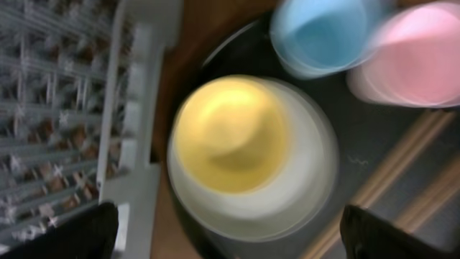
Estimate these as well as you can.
Would the gripper still be short of the round black tray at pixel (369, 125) after advancing 25 centimetres in the direction it points?
Answer:
no
Give the horizontal offset in the image from the fingertips to the round black tray. No need to be exact.
Answer:
The side-to-side move that centers the gripper on the round black tray is 16 centimetres right.
